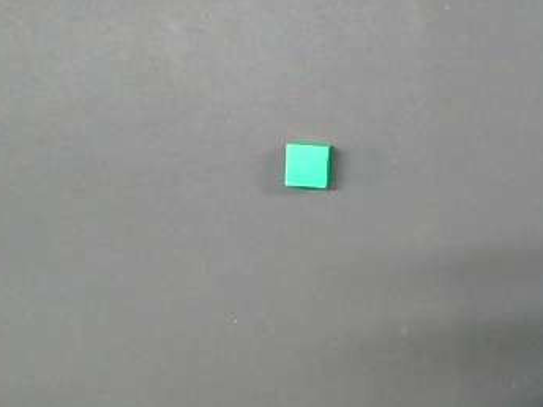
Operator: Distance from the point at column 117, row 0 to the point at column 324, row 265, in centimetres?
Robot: 28.7
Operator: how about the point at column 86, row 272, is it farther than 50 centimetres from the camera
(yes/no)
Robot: Yes
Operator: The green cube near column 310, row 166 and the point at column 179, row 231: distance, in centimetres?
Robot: 13.9
